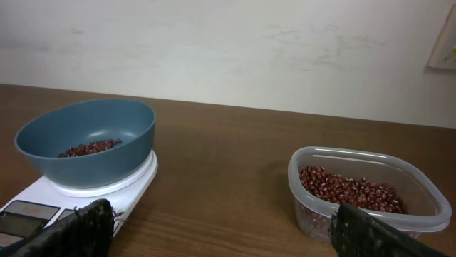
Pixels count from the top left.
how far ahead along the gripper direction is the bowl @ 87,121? 27.6 cm.
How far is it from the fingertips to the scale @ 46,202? 31.2 cm.
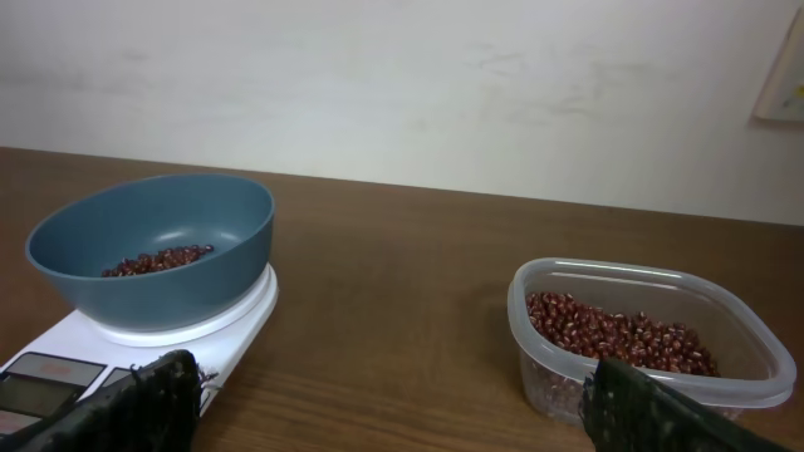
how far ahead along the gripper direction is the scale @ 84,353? 15.8 cm.
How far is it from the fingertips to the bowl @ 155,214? 36.8 cm.
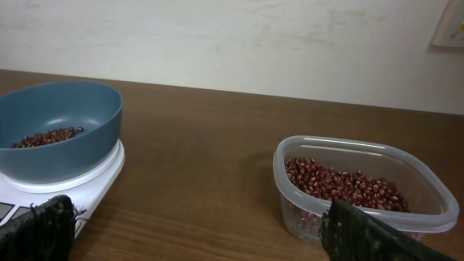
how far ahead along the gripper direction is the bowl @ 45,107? 27.6 cm.
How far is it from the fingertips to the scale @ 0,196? 31.3 cm.
